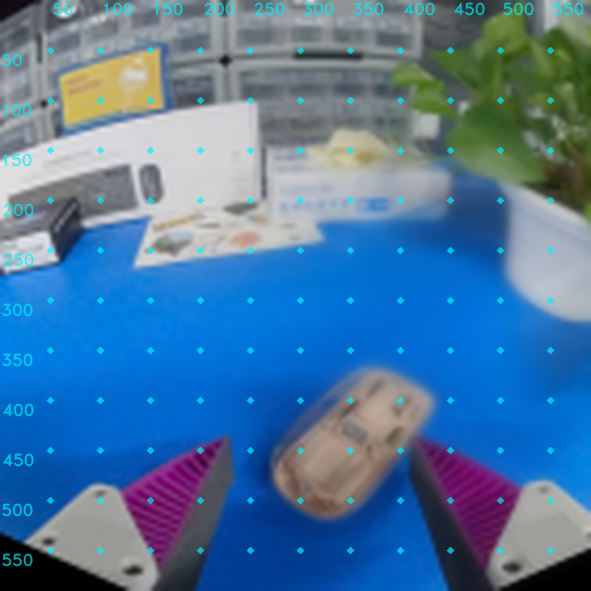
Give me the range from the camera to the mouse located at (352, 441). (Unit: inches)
roughly 7.5 in
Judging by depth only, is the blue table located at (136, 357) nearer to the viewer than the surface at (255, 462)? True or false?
false
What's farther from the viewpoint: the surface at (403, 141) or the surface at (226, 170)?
the surface at (403, 141)
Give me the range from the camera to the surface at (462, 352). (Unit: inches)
roughly 10.3 in
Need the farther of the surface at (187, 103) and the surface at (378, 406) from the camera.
the surface at (187, 103)
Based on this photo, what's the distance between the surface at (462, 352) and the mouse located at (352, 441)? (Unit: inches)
roughly 4.9 in
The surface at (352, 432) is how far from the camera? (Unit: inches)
roughly 7.6 in
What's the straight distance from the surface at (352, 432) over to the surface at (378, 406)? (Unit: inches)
roughly 0.9 in
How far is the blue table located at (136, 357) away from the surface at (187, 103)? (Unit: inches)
roughly 14.5 in
